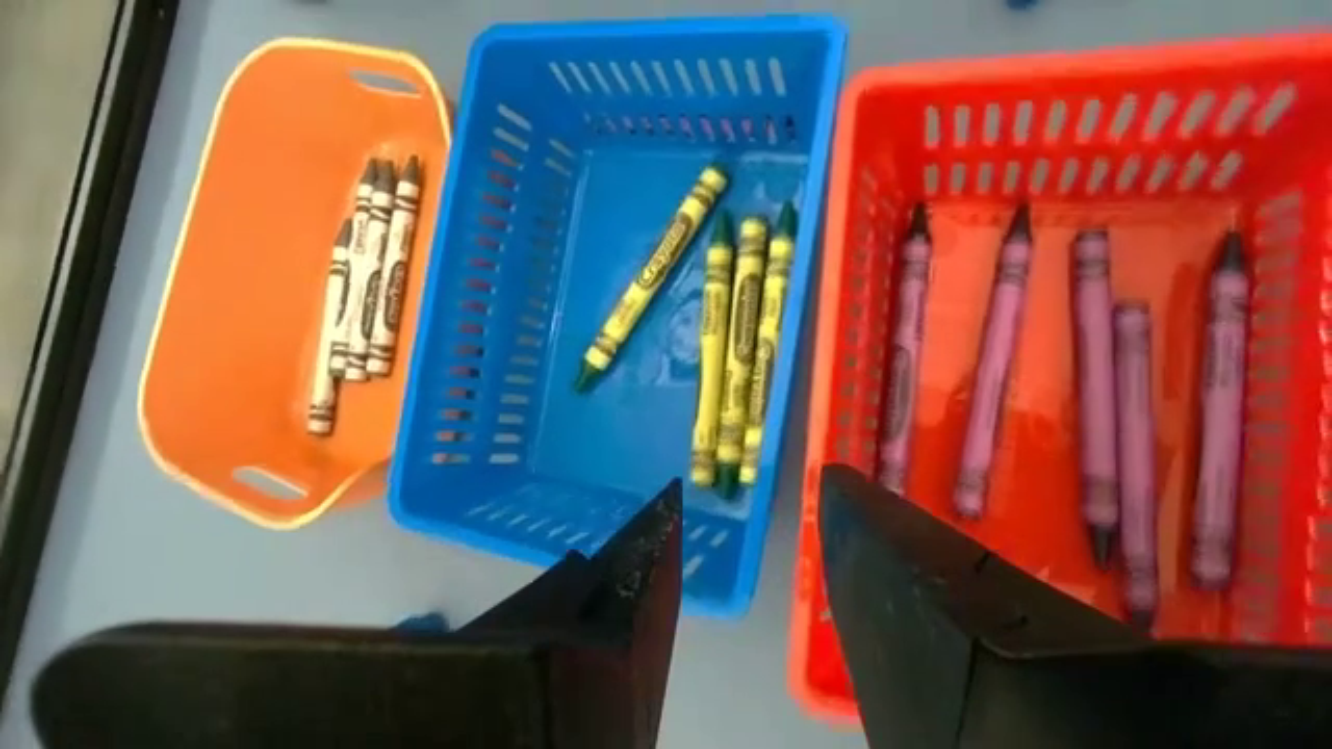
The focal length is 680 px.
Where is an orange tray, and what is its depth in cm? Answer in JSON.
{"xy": [273, 313], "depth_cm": 27.1}
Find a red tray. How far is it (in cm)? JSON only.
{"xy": [1041, 331], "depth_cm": 19.1}
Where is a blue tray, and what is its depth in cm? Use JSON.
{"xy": [562, 271], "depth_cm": 24.6}
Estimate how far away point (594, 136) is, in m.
0.240
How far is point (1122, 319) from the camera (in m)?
0.179
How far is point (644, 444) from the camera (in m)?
0.232
